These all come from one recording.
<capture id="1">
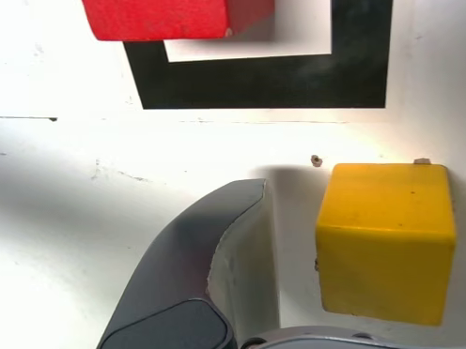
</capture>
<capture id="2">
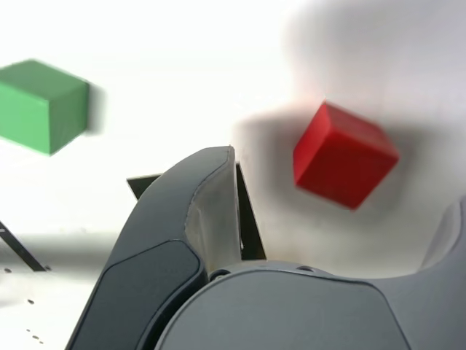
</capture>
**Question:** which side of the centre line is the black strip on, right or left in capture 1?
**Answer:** Right.

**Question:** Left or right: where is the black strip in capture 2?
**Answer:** Left.

